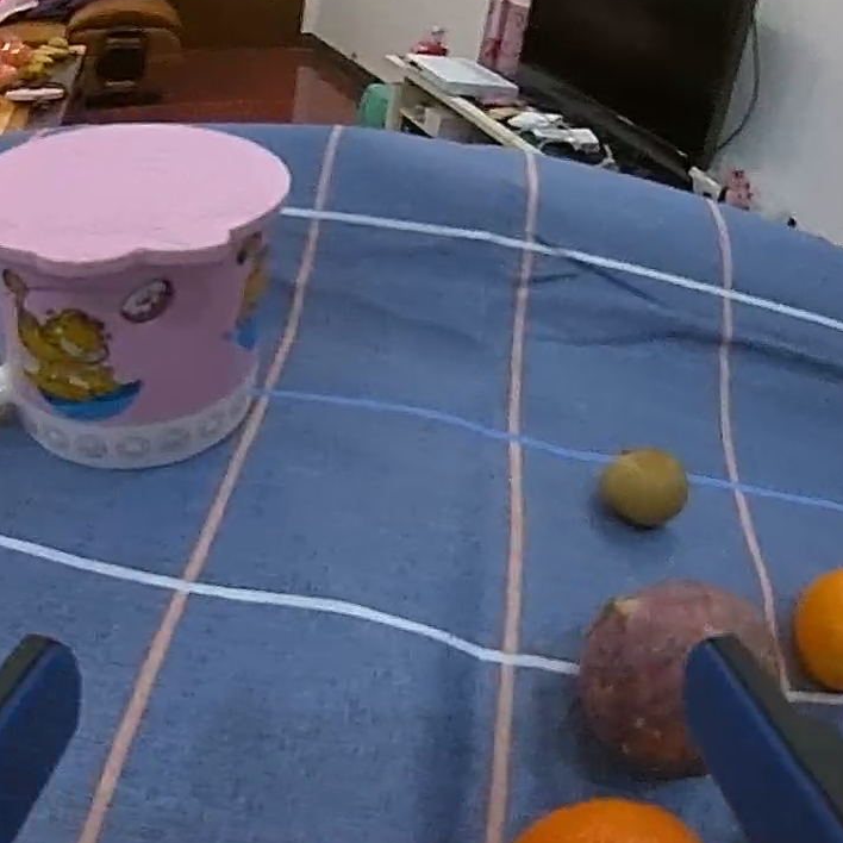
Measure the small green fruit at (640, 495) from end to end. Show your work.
Actual size ≈ 2.7 cm
Endpoints: (628, 525), (660, 449)
Size in the image = √((660 - 628)² + (525 - 449)²) = 82 px
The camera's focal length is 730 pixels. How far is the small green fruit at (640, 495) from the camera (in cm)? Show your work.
Distance = focal length · actual size / size in the image = 730 · 2.7 / 82 = 24.0 cm
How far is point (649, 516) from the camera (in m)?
0.226
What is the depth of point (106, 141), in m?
0.219
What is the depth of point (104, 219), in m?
0.178
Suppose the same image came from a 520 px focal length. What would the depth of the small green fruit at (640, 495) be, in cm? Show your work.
Distance = focal length · actual size / size in the image = 520 · 2.7 / 82 = 17.1 cm
